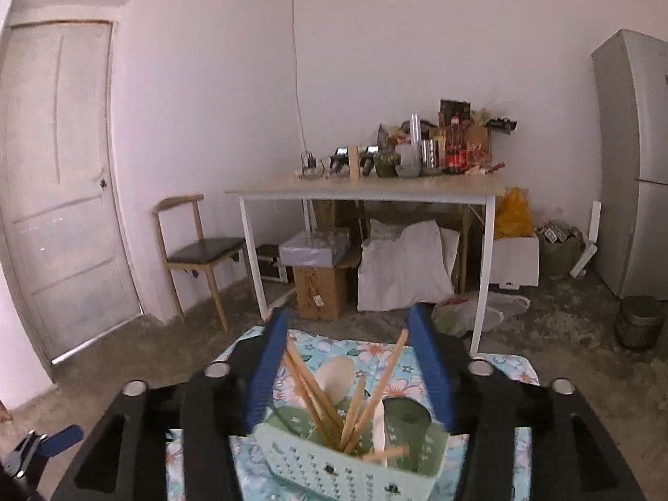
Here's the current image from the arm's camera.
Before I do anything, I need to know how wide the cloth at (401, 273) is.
The cloth at (401, 273): about 46.8 centimetres.
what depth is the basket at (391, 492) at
18.5 centimetres or so.
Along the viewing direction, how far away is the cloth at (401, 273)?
155.9 centimetres, roughly.
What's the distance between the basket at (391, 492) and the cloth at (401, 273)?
I'd say 139.8 centimetres.
